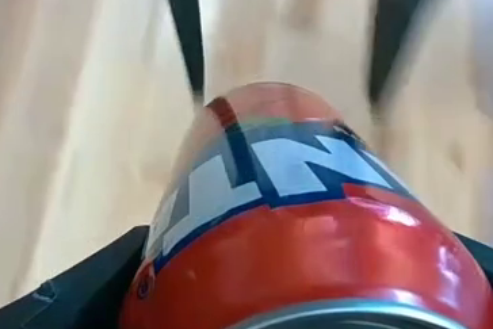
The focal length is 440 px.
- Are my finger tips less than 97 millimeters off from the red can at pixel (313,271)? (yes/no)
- Yes.
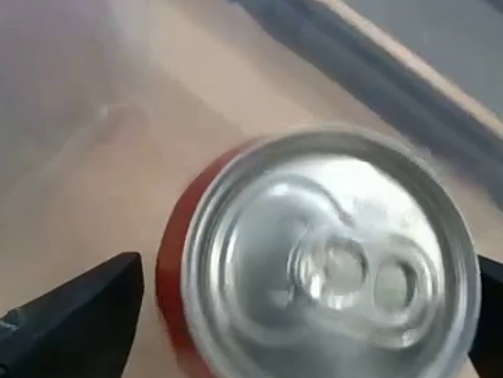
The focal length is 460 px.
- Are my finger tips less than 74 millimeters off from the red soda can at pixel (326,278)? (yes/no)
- Yes.
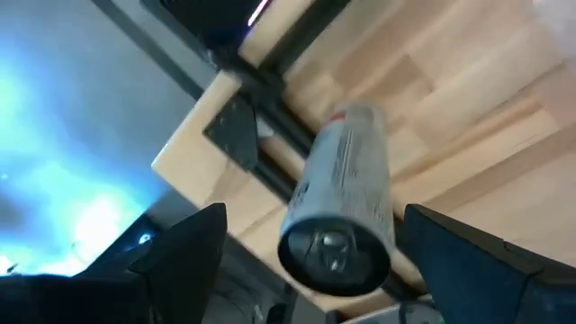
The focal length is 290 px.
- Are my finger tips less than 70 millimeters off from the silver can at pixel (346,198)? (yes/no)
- Yes.
